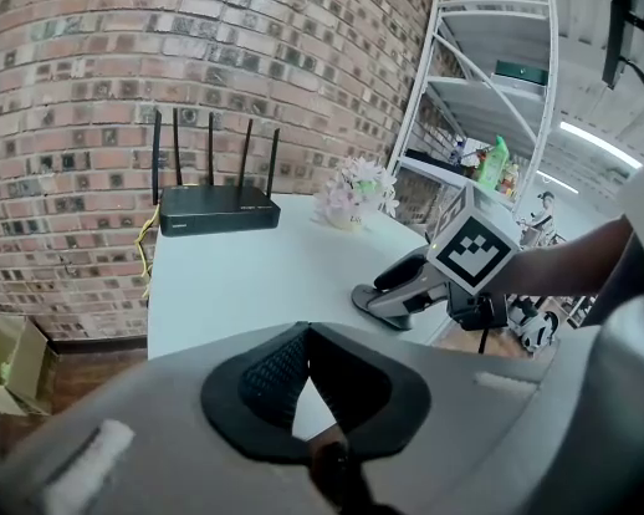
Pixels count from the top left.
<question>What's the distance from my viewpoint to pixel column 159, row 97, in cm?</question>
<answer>26.2 centimetres.</answer>
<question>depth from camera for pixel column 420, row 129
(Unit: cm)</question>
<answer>88.7 centimetres.</answer>
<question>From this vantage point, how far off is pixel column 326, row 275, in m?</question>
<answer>0.340 metres.</answer>
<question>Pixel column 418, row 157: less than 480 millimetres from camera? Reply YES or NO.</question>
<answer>NO.</answer>
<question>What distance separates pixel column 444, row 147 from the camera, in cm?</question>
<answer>115.3 centimetres.</answer>
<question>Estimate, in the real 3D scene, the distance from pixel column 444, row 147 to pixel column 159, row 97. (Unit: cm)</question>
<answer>167.1 centimetres.</answer>
